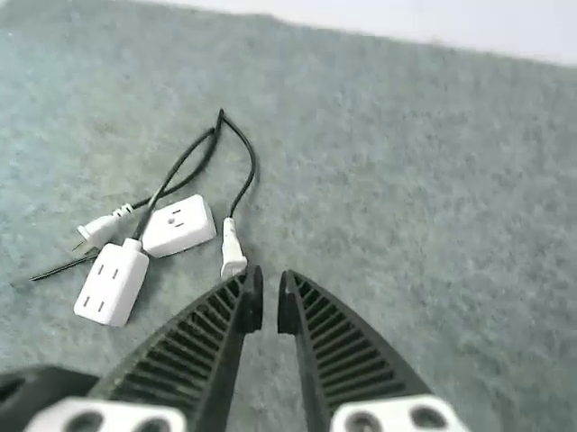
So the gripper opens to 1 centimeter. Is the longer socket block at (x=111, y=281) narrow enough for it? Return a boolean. false
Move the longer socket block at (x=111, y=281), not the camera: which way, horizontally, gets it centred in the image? right
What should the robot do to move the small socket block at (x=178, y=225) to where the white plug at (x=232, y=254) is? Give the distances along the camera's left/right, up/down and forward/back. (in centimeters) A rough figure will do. 4 centimeters to the right / 2 centimeters down / 2 centimeters back
